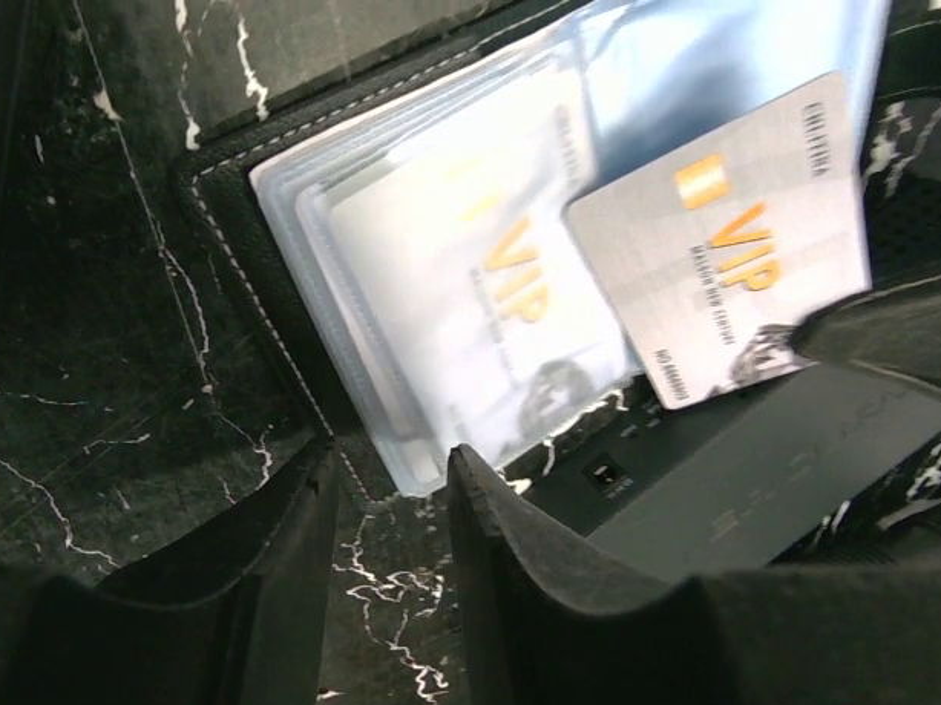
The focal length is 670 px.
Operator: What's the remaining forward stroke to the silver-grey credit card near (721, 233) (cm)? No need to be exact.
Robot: approx. 3 centimeters
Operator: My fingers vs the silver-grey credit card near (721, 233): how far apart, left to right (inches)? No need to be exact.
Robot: right by 3 inches
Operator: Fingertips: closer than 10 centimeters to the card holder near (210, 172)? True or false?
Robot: true
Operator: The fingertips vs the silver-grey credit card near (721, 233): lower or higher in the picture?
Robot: lower
